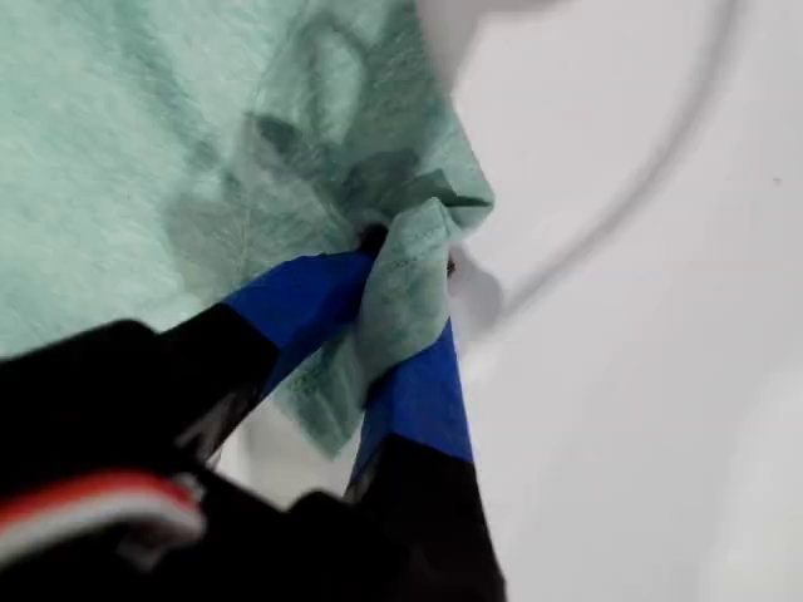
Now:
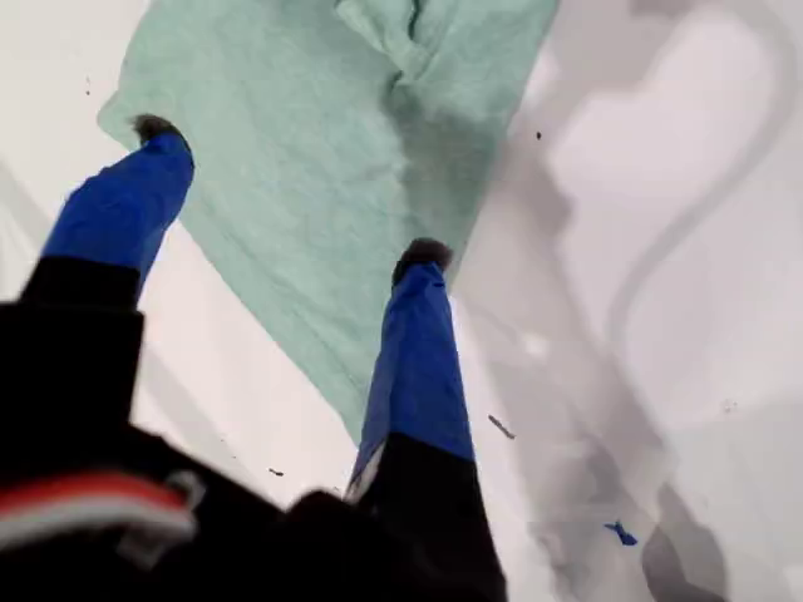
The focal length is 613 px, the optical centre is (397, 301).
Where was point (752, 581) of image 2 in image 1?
out of view
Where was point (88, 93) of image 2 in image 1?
out of view
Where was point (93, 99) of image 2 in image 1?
out of view
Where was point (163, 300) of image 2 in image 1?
out of view
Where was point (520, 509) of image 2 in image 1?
out of view
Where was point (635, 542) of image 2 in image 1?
out of view
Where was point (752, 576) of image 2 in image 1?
out of view
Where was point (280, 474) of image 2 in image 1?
out of view
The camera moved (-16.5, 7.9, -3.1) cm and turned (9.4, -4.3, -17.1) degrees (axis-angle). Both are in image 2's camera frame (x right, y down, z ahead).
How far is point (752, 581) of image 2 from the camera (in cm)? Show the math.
Match in image 1: out of view, so can't triangulate
Depth by eye: about 27.1 cm
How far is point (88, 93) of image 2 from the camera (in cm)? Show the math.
Match in image 1: out of view, so can't triangulate
Depth by eye: about 37.3 cm
